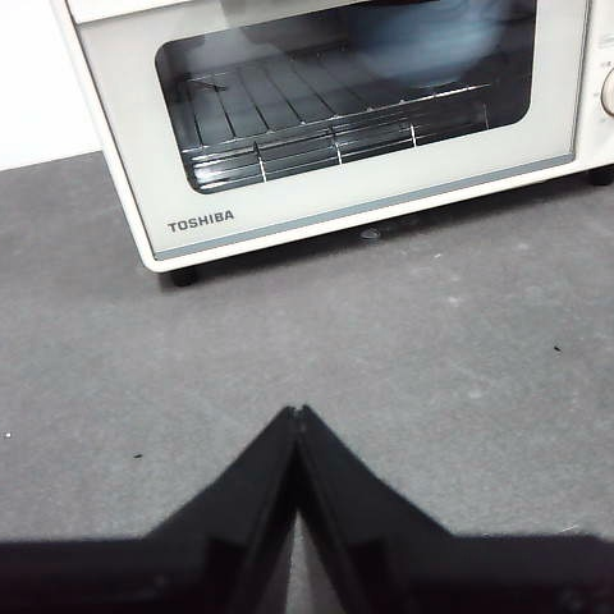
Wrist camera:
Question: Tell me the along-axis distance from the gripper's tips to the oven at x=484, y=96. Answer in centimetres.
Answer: 27.7

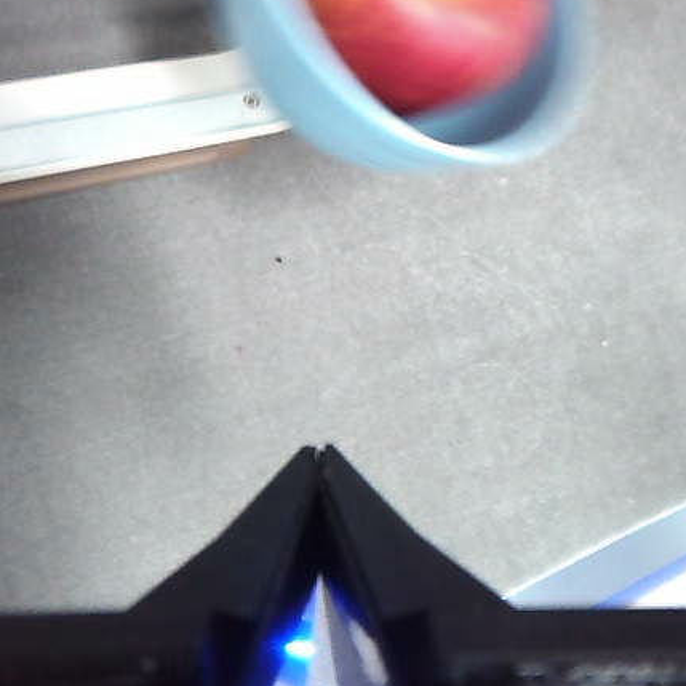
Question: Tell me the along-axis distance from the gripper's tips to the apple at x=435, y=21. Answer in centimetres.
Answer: 16.4

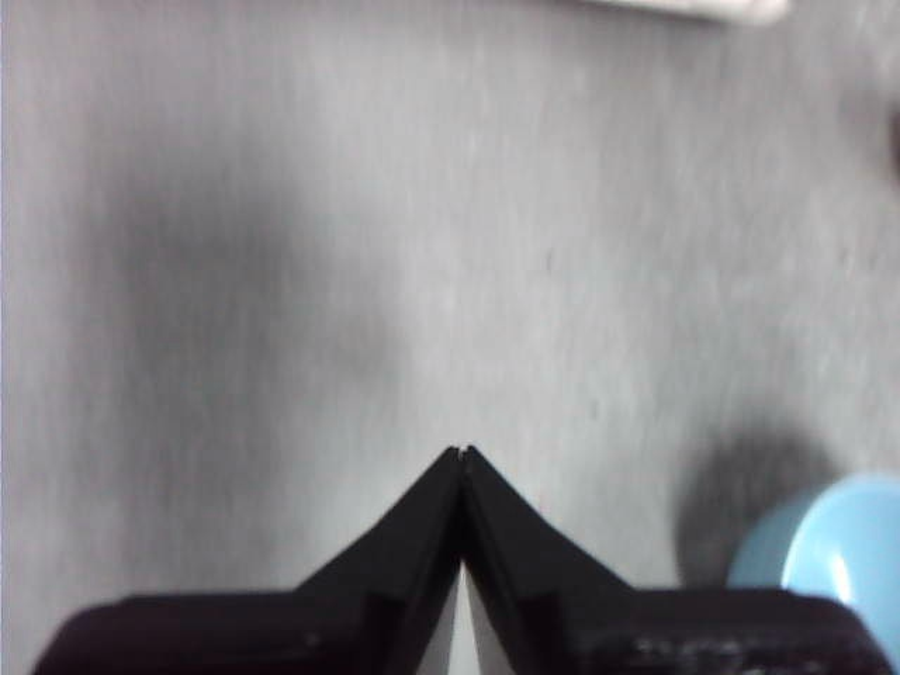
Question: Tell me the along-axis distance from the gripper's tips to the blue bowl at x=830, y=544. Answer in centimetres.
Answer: 15.0

